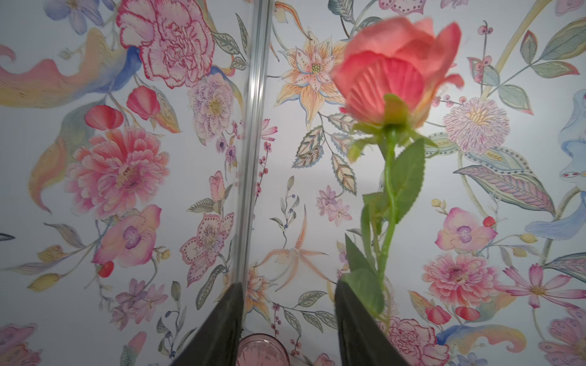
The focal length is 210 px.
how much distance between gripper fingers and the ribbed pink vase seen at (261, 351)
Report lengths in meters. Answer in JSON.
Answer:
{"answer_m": 0.352}
